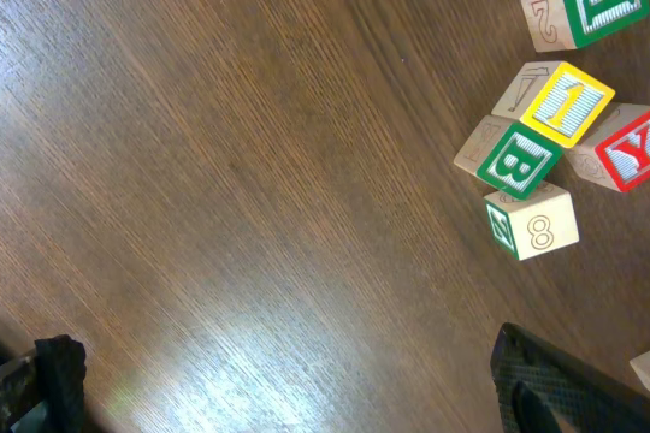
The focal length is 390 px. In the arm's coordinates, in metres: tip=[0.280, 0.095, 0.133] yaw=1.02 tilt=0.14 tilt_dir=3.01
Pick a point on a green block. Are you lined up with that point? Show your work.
Green block: pixel (525, 154)
Where the gripper would land: (288, 196)
Error right in the picture ≈ 0.113 m
Error up in the picture ≈ 0.033 m
Picture right, in the arm's axes = (cos(yaw), sin(yaw)) = (cos(1.02), sin(1.02)) = (0.523, 0.852)
Picture up, in the arm's axes = (-sin(yaw), cos(yaw)) = (-0.852, 0.523)
Move = error right × picture right + error up × picture up = 0.113 × (0.523, 0.852) + 0.033 × (-0.852, 0.523) = (0.031, 0.114) m
Goal = tip + move = (0.280, 0.095) + (0.031, 0.114) = (0.311, 0.209) m
Length of the move = √(0.031² + 0.114²) = 0.118 m
Lined up (within 0.02 m)? 0.118 ≥ 0.02, so no
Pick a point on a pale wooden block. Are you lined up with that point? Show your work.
Pale wooden block: pixel (533, 223)
Where the gripper would land: (288, 196)
Error right in the picture ≈ 0.125 m
Error up in the picture ≈ -0.002 m
Picture right, in the arm's axes = (cos(yaw), sin(yaw)) = (cos(1.02), sin(1.02)) = (0.523, 0.852)
Picture up, in the arm's axes = (-sin(yaw), cos(yaw)) = (-0.852, 0.523)
Move = error right × picture right + error up × picture up = 0.125 × (0.523, 0.852) + (-0.002) × (-0.852, 0.523) = (0.067, 0.105) m
Goal = tip + move = (0.280, 0.095) + (0.067, 0.105) = (0.347, 0.200) m
Length of the move = √(0.067² + 0.105²) = 0.125 m
Lined up (within 0.02 m)? 0.125 ≥ 0.02, so no
